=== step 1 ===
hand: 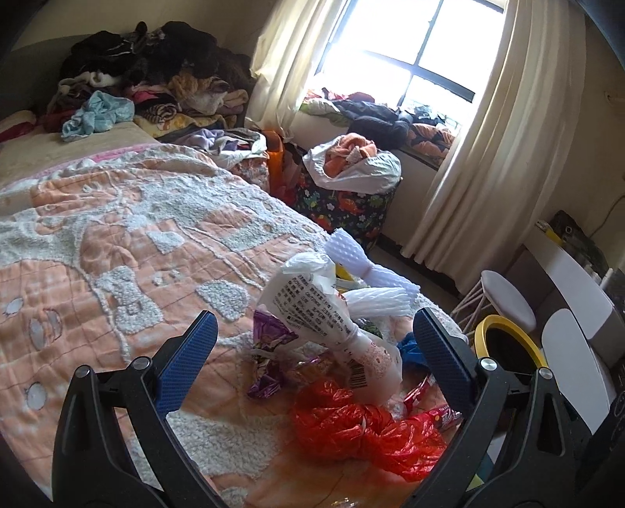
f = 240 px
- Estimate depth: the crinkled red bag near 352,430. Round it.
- 5 inches.
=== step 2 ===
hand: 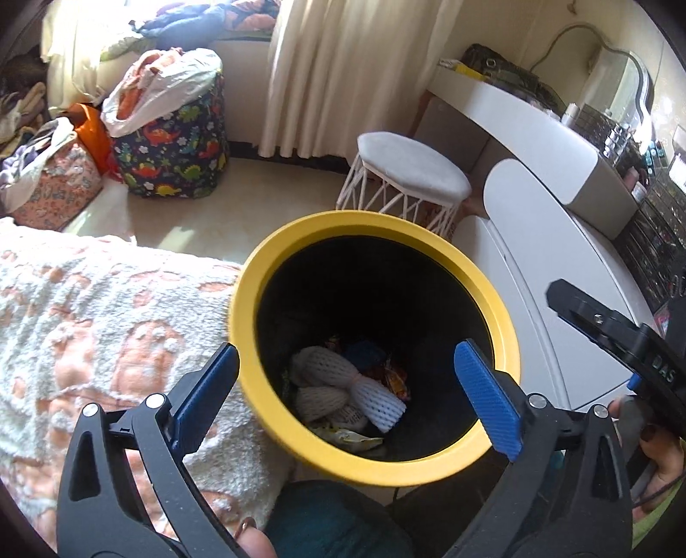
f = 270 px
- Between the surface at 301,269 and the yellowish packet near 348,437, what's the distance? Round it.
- 8 inches.
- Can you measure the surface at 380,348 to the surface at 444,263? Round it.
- 7 inches.
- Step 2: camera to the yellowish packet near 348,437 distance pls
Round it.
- 11 inches.
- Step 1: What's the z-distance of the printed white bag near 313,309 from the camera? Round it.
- 7 inches.
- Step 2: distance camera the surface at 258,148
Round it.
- 41 inches.
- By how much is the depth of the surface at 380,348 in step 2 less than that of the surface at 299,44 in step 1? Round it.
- 30 inches.
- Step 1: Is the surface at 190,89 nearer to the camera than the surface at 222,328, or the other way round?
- The surface at 222,328.
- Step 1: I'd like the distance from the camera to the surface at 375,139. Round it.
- 51 inches.
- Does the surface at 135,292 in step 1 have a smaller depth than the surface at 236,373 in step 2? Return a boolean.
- False
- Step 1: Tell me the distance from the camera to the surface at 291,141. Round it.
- 66 inches.
